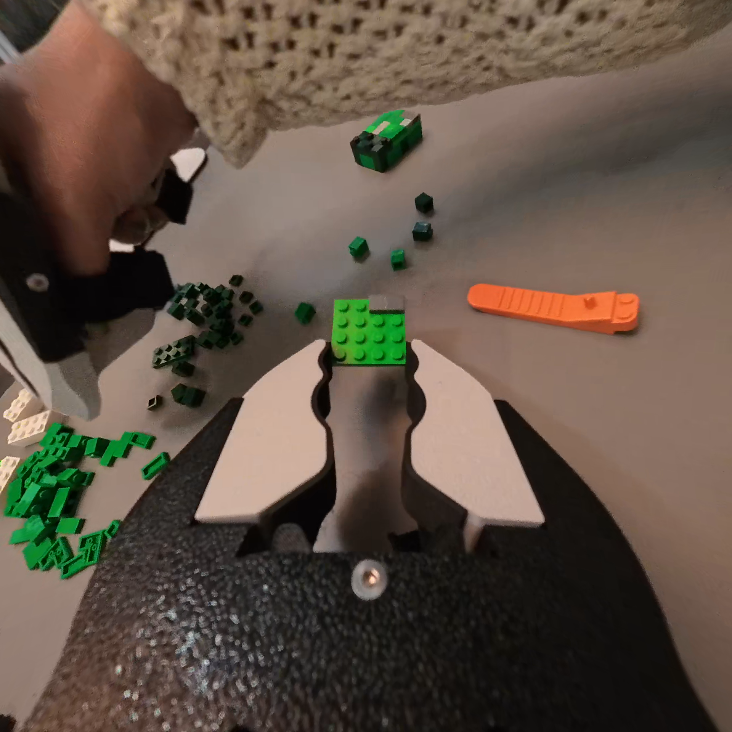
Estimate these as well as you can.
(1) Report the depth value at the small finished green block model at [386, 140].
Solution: Around 0.231m
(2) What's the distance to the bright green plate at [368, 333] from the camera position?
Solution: Around 0.136m
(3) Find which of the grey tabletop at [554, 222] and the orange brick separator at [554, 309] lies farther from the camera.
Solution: The grey tabletop
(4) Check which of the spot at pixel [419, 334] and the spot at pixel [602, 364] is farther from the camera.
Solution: The spot at pixel [419, 334]
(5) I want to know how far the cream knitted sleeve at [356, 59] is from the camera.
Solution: Around 0.127m
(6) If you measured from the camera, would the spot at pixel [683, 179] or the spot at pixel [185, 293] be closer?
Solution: The spot at pixel [683, 179]
